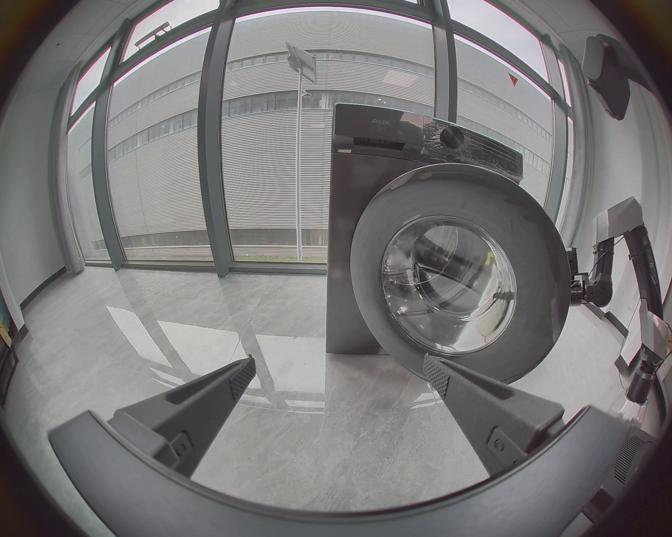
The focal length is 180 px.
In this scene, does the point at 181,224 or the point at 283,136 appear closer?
the point at 283,136

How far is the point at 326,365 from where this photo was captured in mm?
665

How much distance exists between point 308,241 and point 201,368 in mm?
979

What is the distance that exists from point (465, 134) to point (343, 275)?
0.512 metres

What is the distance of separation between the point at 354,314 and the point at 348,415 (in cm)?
34.1

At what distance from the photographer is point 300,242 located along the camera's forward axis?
1273mm

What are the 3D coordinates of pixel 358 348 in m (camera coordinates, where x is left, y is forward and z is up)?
(-0.093, 0.681, -0.319)

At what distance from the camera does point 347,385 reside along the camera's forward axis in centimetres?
59.0

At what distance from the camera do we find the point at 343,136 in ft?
1.160

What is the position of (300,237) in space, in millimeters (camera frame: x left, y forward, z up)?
(247, 1257, 214)

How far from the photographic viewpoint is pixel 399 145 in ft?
1.177

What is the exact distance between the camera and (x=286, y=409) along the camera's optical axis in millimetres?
493

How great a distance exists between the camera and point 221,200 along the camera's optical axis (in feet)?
3.584

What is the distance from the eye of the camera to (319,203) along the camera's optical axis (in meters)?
1.150

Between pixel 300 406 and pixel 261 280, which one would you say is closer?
pixel 300 406

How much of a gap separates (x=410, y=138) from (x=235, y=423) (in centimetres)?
93.7

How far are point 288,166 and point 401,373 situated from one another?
1253 millimetres

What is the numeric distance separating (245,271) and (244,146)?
0.876 m

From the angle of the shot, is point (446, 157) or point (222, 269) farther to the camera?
point (222, 269)

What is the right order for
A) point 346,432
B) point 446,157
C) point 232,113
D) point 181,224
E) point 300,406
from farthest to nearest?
point 181,224 → point 232,113 → point 300,406 → point 346,432 → point 446,157

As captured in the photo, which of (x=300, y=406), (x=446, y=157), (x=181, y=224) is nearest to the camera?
(x=446, y=157)

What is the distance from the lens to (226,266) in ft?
4.080

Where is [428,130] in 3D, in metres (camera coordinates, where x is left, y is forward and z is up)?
(-0.221, 0.338, 0.326)
